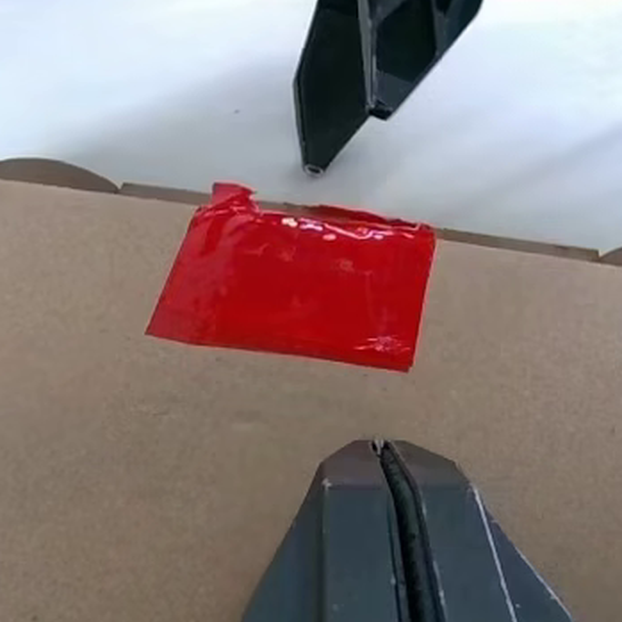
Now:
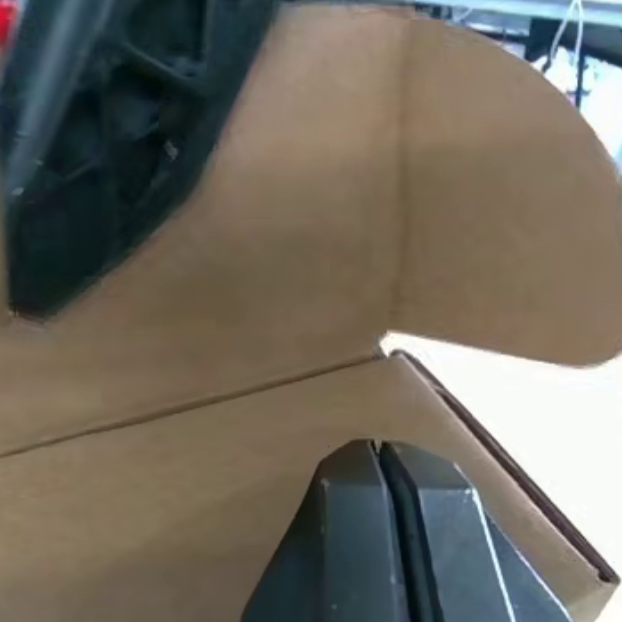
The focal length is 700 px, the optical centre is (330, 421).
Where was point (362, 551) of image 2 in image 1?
on the gripper
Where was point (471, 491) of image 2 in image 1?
on the gripper
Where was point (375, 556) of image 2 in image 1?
on the gripper
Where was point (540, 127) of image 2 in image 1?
out of view
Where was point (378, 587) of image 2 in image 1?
on the gripper
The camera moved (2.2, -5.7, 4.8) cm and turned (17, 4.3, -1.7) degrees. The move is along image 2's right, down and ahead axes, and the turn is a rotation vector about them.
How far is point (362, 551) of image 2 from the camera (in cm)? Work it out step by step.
Match in image 1: it moves with the camera, so can't triangulate
Estimated depth ~ 6.6 cm
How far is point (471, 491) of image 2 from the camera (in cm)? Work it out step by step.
Match in image 1: it moves with the camera, so can't triangulate
Estimated depth ~ 7.5 cm
